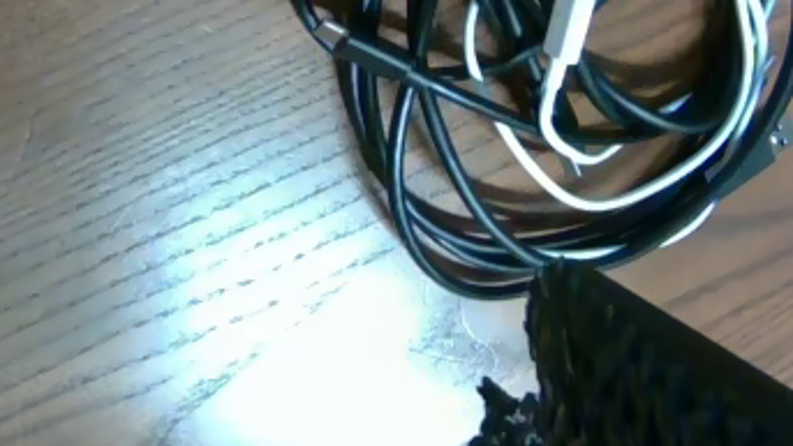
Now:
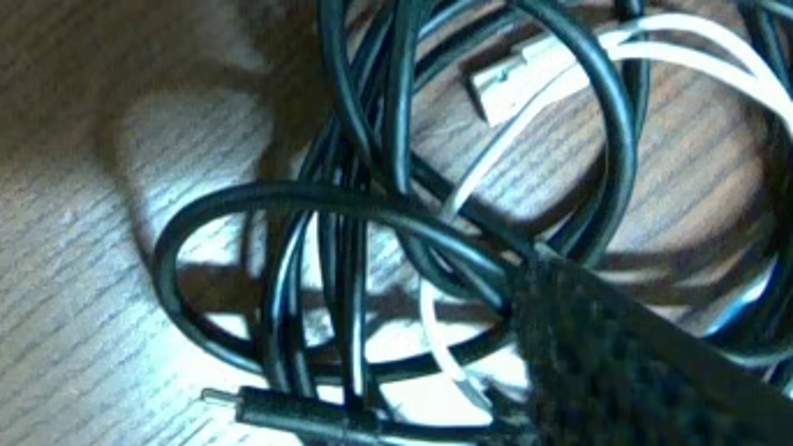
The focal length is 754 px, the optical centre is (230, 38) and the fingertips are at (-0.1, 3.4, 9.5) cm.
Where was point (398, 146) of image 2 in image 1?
out of view
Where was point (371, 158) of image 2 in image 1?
out of view
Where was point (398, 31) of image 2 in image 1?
out of view
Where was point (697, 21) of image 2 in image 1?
out of view
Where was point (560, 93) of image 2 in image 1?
out of view
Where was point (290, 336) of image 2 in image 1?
[371, 26]
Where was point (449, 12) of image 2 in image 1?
out of view
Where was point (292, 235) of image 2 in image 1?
out of view
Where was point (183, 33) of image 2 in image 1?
out of view
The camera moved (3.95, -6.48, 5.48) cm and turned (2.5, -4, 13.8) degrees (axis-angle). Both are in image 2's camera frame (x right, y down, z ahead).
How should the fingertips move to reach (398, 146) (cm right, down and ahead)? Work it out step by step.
Same point in image 1: out of view, so can't triangulate
Depth by eye ≈ 12.8 cm
Right of the camera = (x - centre x) * depth / focal length = (398 - 230) * 12.8 / 754 = 2.9 cm
Down from the camera = (y - centre y) * depth / focal length = (146 - 38) * 12.8 / 754 = 1.8 cm
Offset = (right, down, depth) - fingertips = (2.9, 1.8, 12.8) - (-0.1, 3.4, 9.5) = (3.0, -1.6, 3.3) cm
Would the fingertips close on that exact spot? no
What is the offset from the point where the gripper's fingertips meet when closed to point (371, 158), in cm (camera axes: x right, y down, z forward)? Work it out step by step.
Same point in image 1: out of view, so can't triangulate
Depth by eye ≈ 13.2 cm
Right of the camera = (x - centre x) * depth / focal length = (371 - 230) * 13.2 / 754 = 2.5 cm
Down from the camera = (y - centre y) * depth / focal length = (158 - 38) * 13.2 / 754 = 2.1 cm
Offset = (right, down, depth) - fingertips = (2.5, 2.1, 13.2) - (-0.1, 3.4, 9.5) = (2.6, -1.3, 3.7) cm
Would the fingertips close on that exact spot? no
